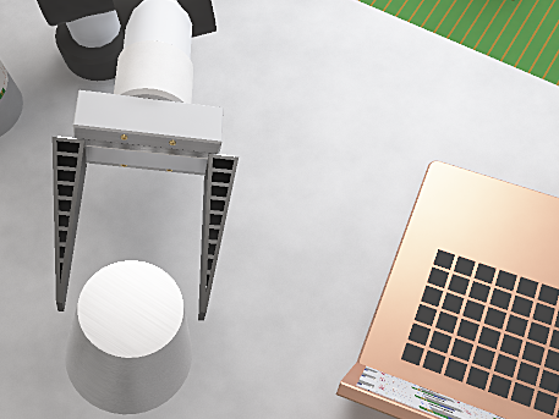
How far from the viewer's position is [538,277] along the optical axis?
1.966 feet

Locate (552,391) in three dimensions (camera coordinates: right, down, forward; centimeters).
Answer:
(22.8, 15.2, 55.2)

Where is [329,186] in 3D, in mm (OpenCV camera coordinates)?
(50, -23, 665)

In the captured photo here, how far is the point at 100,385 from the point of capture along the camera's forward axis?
40.7 cm

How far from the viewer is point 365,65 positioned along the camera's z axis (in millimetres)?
730

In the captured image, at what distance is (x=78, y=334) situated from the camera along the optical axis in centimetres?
38.4

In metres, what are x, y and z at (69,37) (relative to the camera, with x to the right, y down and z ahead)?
(-0.224, -0.183, 0.721)

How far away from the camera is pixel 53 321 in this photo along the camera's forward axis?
2.007 feet

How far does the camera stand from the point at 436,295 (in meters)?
0.595

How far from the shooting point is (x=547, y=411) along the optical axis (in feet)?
1.787

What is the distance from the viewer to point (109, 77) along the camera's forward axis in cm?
72.9

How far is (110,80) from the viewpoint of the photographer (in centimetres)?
73.7
